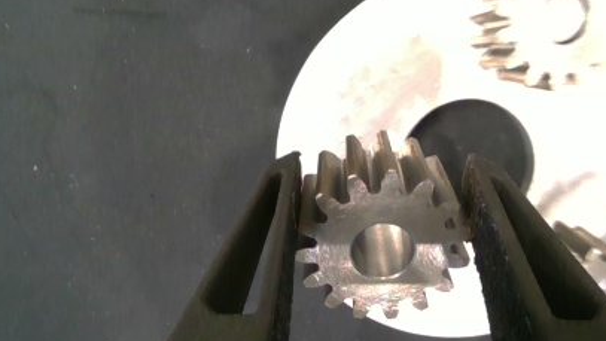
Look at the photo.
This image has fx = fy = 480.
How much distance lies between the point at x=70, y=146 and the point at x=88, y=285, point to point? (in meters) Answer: About 0.056 m.
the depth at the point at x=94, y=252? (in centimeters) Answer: Roughly 19.5 cm.
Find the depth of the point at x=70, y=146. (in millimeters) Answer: Its depth is about 187 mm.
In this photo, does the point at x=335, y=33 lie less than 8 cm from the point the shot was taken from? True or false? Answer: false
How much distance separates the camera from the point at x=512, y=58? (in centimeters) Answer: About 14.0 cm from the camera.
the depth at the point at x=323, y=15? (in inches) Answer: I'd say 6.8 in.
